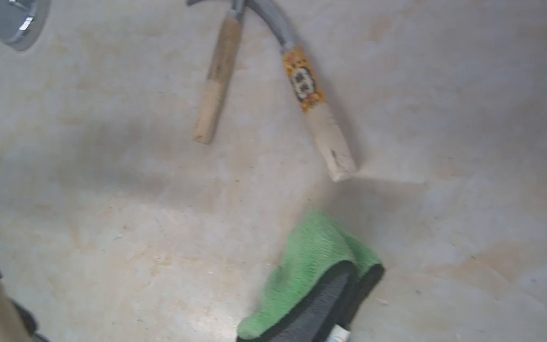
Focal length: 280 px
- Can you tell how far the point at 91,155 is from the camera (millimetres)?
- Around 375 mm
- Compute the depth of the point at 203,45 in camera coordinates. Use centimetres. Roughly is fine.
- Around 34 cm
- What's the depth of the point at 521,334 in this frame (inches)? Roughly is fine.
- Around 9 in
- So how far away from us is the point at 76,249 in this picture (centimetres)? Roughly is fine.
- Around 36 cm
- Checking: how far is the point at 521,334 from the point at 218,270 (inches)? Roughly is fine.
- Around 10 in
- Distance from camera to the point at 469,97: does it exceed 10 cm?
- Yes
